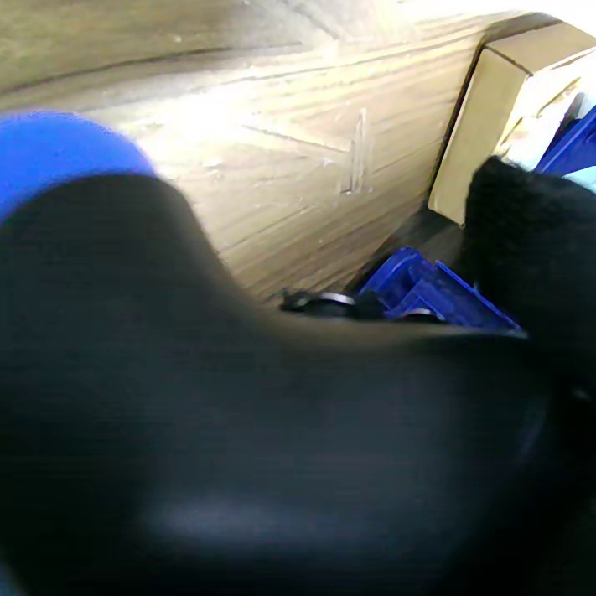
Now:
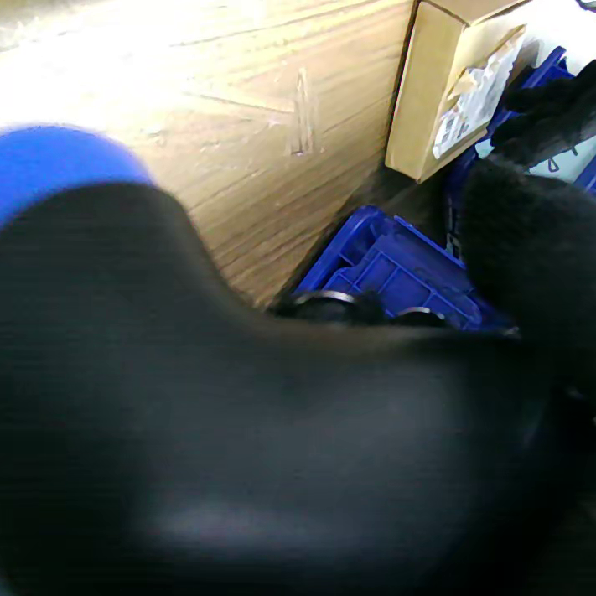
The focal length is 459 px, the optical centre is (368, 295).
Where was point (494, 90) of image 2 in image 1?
[544, 140]
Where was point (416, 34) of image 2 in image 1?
[475, 81]
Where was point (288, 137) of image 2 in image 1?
[340, 176]
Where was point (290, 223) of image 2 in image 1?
[329, 261]
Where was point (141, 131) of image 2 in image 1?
[199, 164]
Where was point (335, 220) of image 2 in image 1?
[373, 259]
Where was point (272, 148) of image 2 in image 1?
[323, 186]
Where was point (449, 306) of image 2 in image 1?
hidden
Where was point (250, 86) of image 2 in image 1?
[311, 124]
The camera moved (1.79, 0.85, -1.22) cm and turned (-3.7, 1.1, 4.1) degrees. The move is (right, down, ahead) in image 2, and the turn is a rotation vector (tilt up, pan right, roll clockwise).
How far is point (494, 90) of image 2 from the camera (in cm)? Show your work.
In image 1: (544, 140)
Lens distortion: small
With the camera's turn undone = (544, 140) rotated by (3.7, -1.1, -4.1) degrees = (525, 95)
Disparity in x = 525 - 494 = 31 px
Pixels from centre = 525 - 368 = 157 px
Depth = (focal length * move right - pixels from centre * move ahead) / disparity = (459 * 1.79 - 157 * (-1.22)) / 31 = (821.61 - (-191.54)) / 31 = 1013.15 / 31 = 32.7 cm
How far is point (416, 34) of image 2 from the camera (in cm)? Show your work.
In image 1: (475, 81)
Lens distortion: small
With the camera's turn undone = (475, 81) rotated by (3.7, -1.1, -4.1) degrees = (452, 38)
Disparity in x = 452 - 416 = 36 px
Pixels from centre = 452 - 368 = 84 px
Depth = (focal length * move right - pixels from centre * move ahead) / disparity = (459 * 1.79 - 84 * (-1.22)) / 36 = (821.61 - (-102.48)) / 36 = 924.09 / 36 = 25.7 cm
